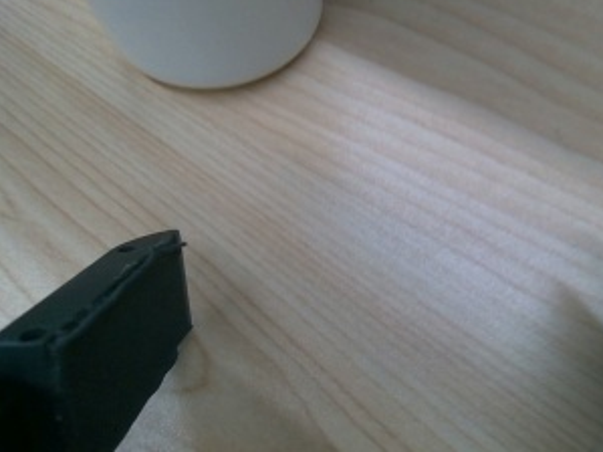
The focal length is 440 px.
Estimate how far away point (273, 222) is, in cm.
11.1
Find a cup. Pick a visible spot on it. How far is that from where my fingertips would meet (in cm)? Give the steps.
Where the fingertips would meet: at (394, 235), depth ≈ 11.2 cm
Cup: at (210, 25), depth ≈ 10.8 cm
Forward = object depth − fingertip depth = 10.8 − 11.2 = -0.4 cm
Right of the fingertips ≈ -4.6 cm
Down from the fingertips ≈ -5.2 cm
Total distance = √(forward² + right² + down²) = √((-0.4)² + (-4.6)² + (-5.2)²) = 7.0 cm
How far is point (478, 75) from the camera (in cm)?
13.4
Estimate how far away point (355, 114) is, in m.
0.127
